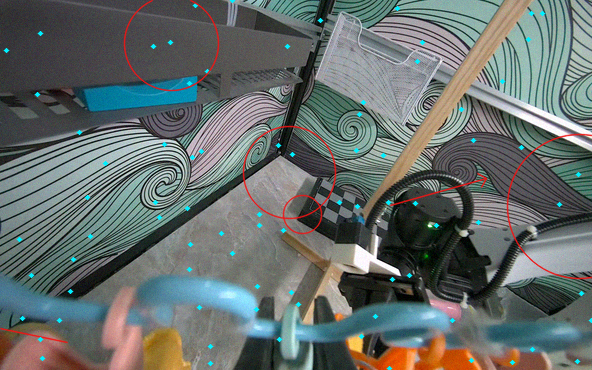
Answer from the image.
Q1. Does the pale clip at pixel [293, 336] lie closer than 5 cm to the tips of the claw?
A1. Yes.

